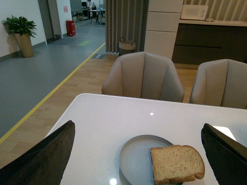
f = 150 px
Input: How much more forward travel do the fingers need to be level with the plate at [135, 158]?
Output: 24.0 cm.
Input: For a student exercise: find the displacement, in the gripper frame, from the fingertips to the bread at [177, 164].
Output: 14.1 cm right, 31.0 cm down and 19.3 cm forward.
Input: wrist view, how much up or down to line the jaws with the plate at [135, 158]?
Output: 34.5 cm down.
